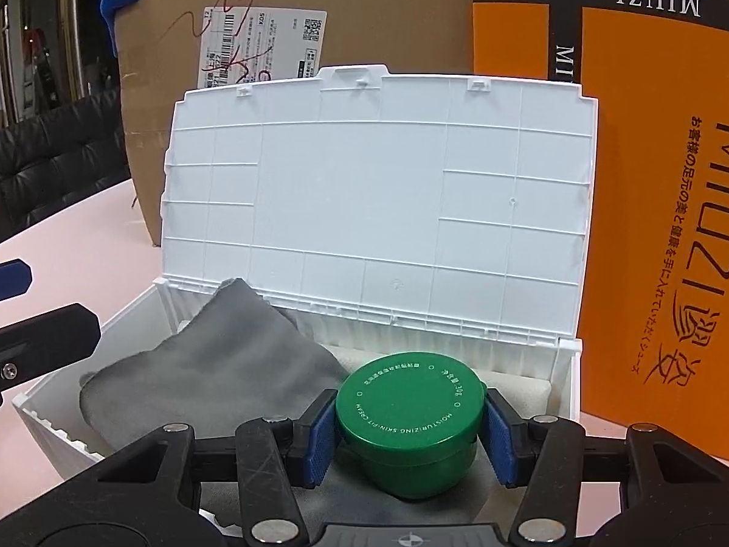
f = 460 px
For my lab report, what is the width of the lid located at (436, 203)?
My estimate is 4.1 inches.
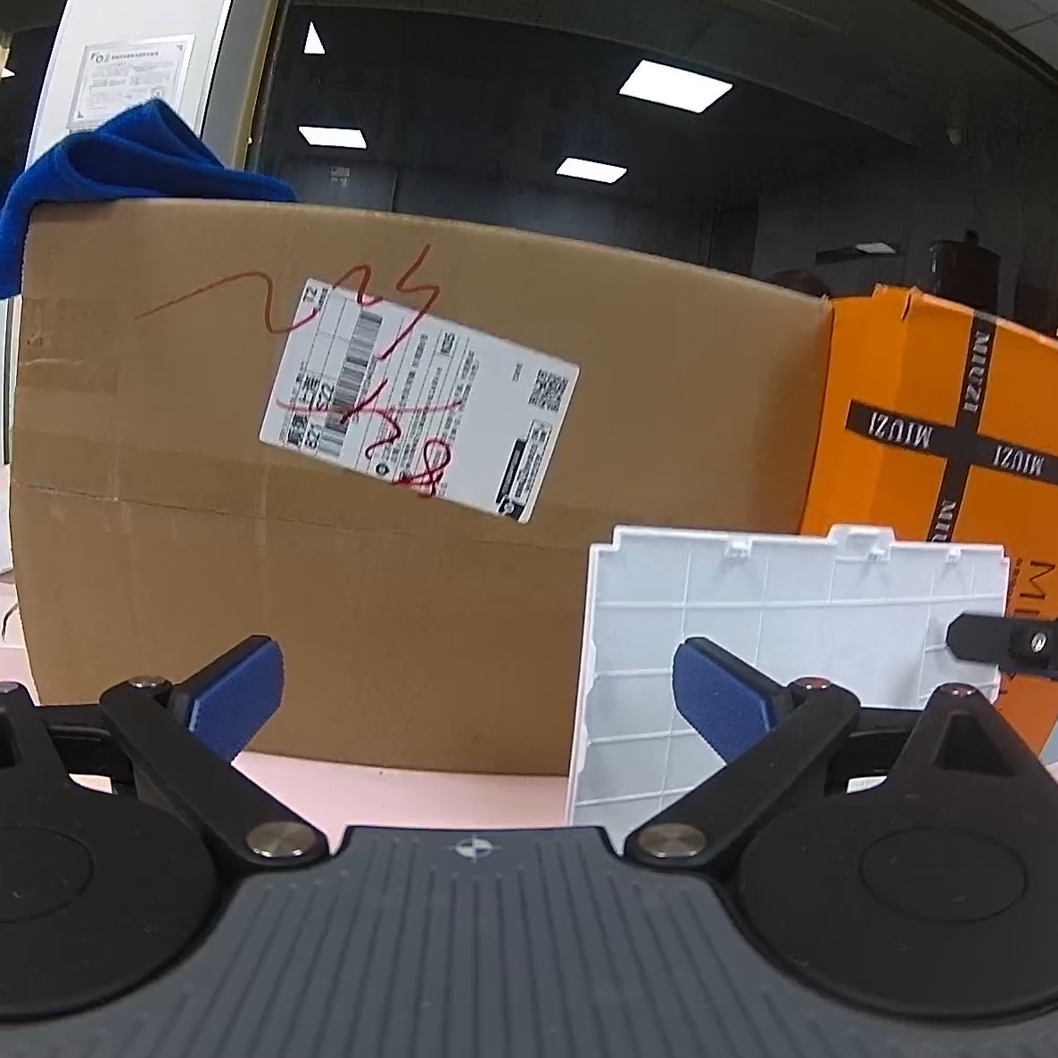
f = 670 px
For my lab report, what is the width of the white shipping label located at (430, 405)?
My estimate is 3.0 inches.
